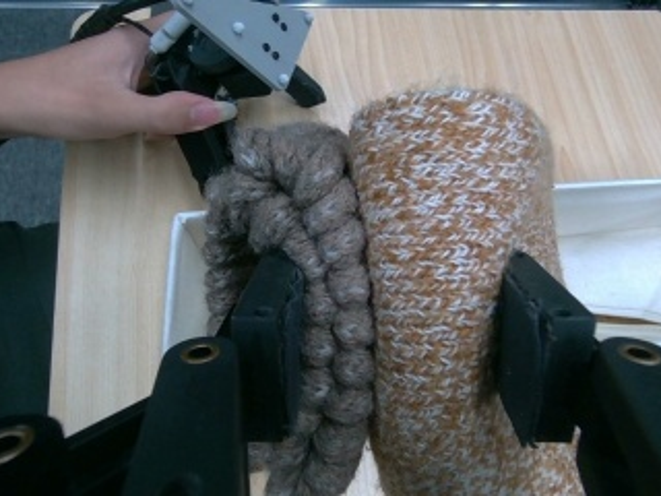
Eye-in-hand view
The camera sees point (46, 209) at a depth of 929 mm.
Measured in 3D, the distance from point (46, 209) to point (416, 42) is 842 mm.
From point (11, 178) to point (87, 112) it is 846 mm.
